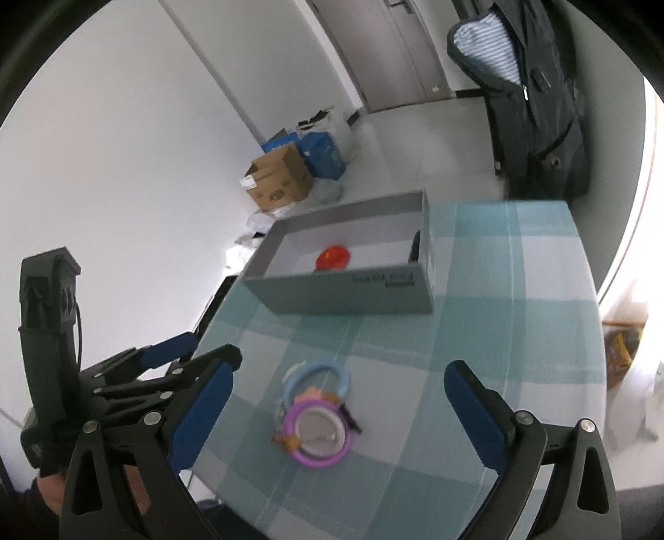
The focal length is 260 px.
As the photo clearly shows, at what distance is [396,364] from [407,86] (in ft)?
8.189

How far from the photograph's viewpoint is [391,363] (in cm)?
19.5

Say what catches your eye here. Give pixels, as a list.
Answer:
- light blue bangle (318, 376)

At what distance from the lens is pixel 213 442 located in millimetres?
206

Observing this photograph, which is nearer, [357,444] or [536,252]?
[357,444]

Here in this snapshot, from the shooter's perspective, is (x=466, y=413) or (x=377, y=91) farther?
(x=377, y=91)

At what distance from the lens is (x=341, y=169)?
4.730 ft

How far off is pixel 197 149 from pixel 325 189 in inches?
25.25

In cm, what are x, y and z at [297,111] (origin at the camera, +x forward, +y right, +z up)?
(153.7, -24.4, 108.8)

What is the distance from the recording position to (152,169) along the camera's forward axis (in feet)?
2.696

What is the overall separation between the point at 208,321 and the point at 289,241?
86.3 cm

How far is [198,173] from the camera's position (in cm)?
100.3

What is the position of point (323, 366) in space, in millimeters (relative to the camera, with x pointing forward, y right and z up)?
(218, -7, -84)

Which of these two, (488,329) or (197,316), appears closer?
(488,329)

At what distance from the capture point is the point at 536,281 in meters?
0.174

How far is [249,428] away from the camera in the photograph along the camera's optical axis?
0.671 ft

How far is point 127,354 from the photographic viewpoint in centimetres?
16.6

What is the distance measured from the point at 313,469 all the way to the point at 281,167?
108.6cm
